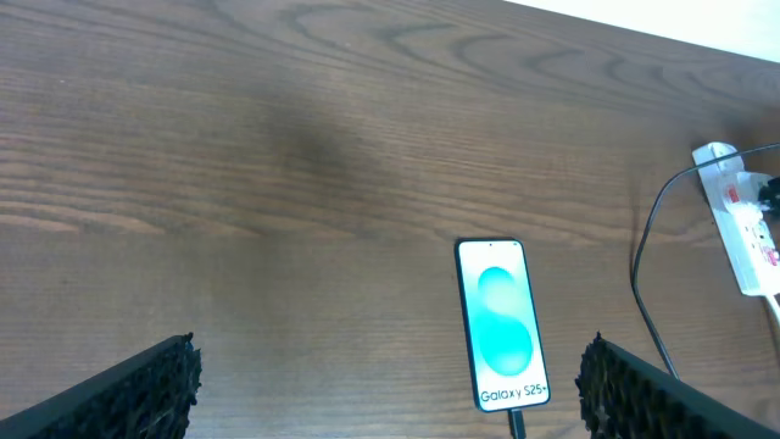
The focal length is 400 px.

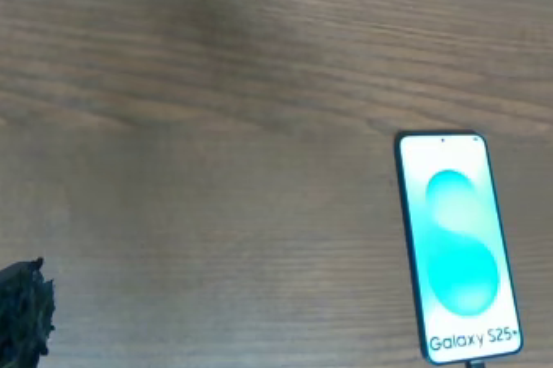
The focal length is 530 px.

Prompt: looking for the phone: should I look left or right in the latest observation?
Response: right

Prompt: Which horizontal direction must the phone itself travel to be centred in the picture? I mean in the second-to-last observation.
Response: left

